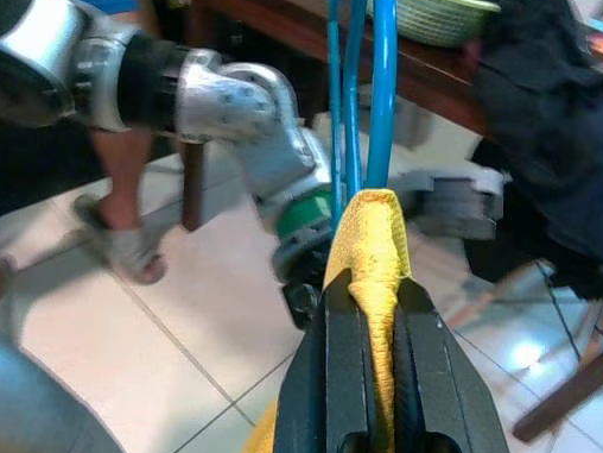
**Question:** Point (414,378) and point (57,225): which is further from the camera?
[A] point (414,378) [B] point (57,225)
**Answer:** [B]

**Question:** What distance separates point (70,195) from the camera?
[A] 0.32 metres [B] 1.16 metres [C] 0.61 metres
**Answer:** [B]

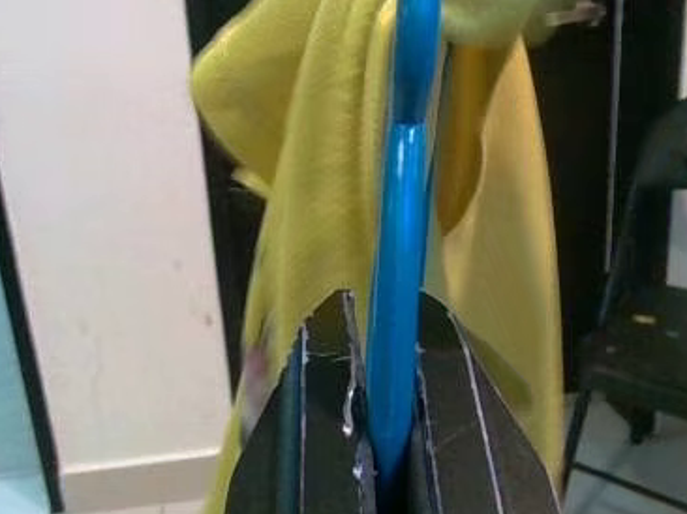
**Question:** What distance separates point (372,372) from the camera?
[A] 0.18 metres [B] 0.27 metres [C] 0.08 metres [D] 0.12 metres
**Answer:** [C]

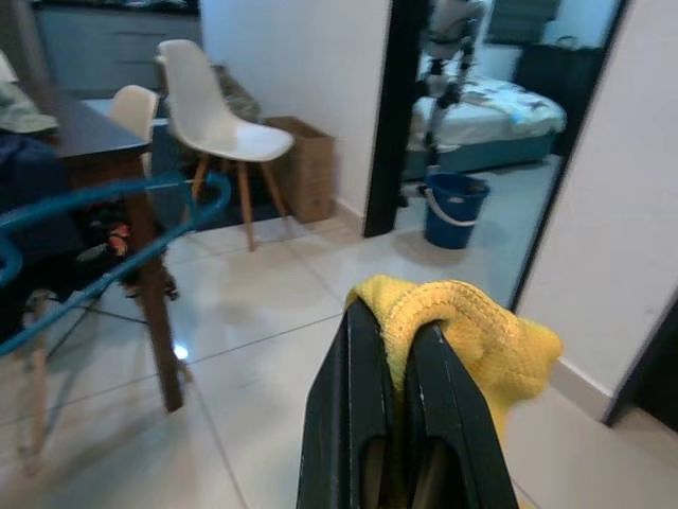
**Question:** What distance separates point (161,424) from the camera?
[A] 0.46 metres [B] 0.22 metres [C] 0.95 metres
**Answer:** [C]

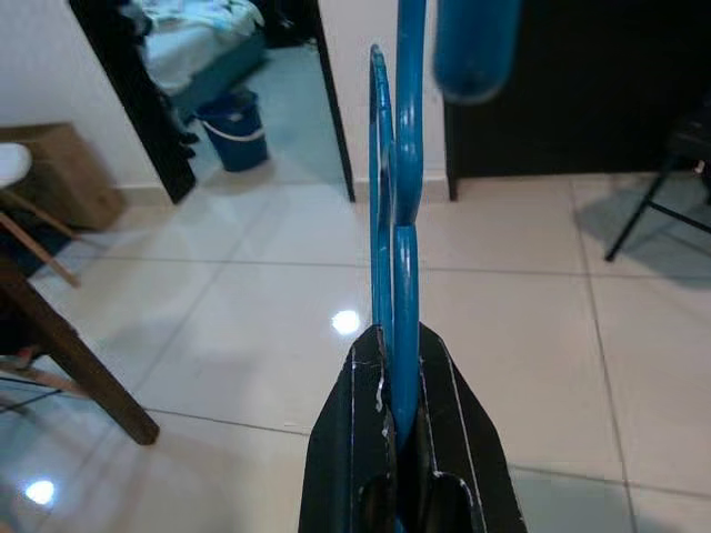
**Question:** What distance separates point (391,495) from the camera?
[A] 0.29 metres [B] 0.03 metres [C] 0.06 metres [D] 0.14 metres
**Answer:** [C]

